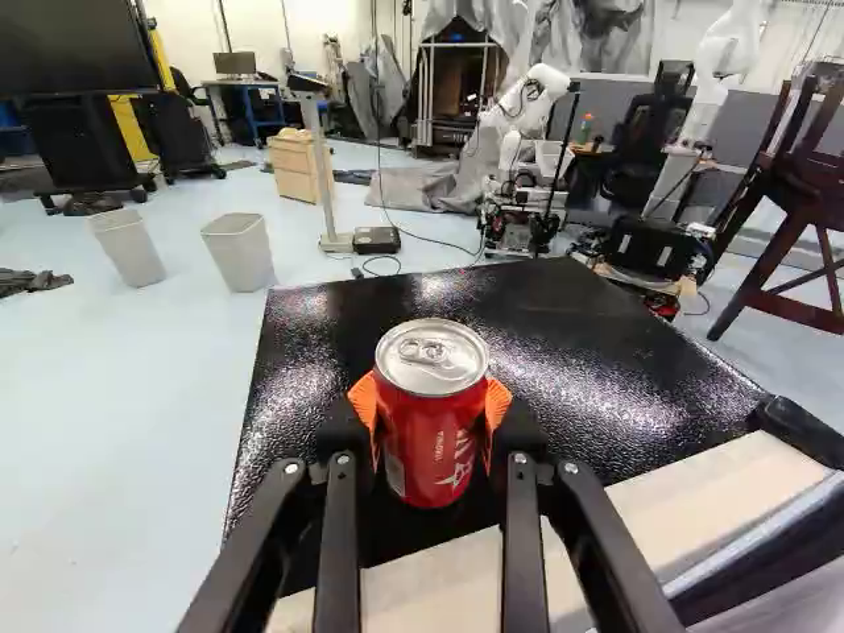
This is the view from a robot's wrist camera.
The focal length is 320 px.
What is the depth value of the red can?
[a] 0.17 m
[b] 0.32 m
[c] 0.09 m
[a] 0.17 m
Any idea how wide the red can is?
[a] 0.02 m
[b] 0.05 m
[b] 0.05 m
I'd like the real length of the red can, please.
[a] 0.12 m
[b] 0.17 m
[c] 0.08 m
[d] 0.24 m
[a] 0.12 m
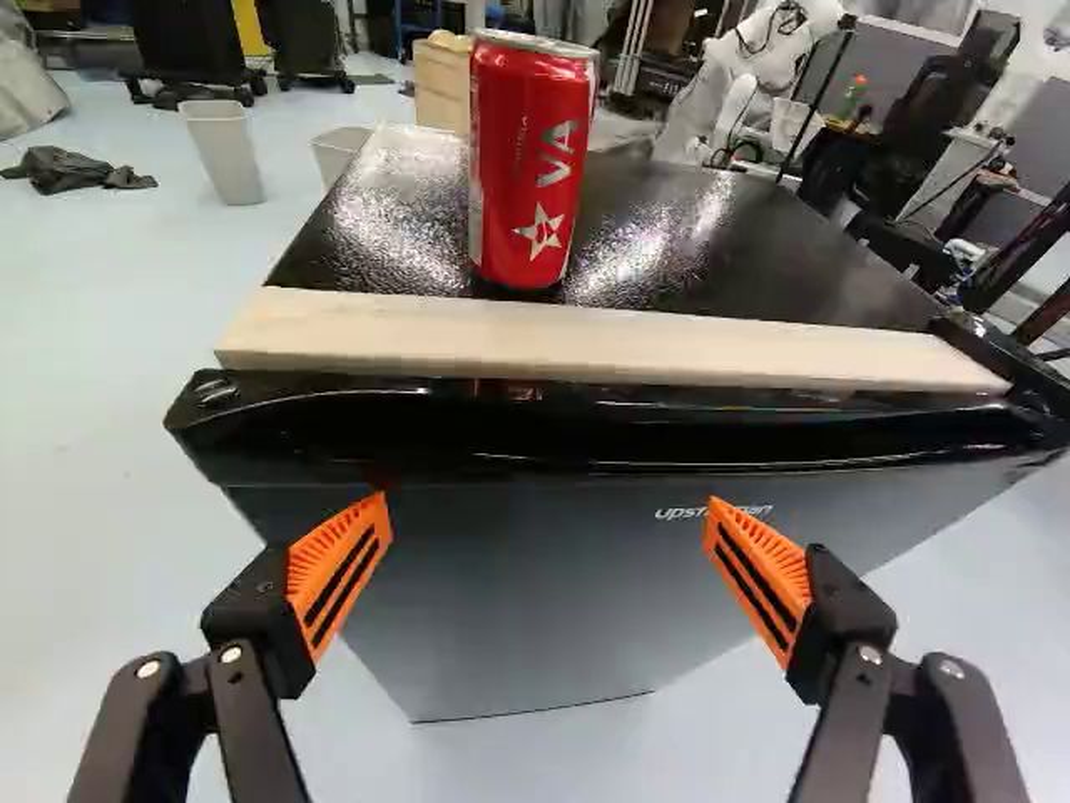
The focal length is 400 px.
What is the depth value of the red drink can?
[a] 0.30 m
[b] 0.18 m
[b] 0.18 m
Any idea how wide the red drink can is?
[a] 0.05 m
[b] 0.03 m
[a] 0.05 m
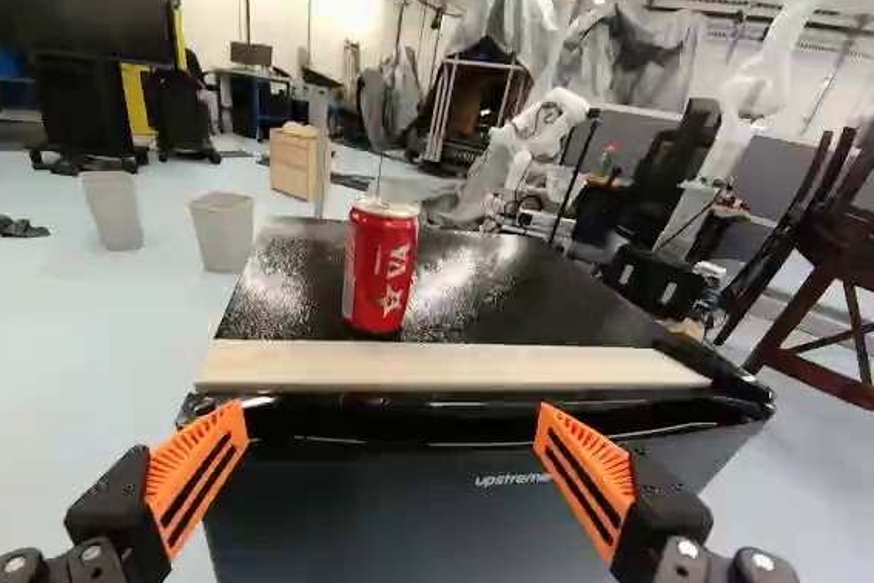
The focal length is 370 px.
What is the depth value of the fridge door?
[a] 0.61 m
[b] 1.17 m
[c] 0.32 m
[c] 0.32 m
